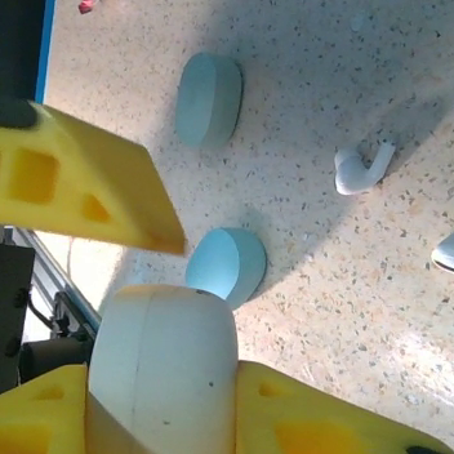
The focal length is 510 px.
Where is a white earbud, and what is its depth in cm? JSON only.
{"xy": [354, 178], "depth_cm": 23.1}
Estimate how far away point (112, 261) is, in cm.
46.9
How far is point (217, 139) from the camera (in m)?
0.316
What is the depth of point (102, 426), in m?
0.068
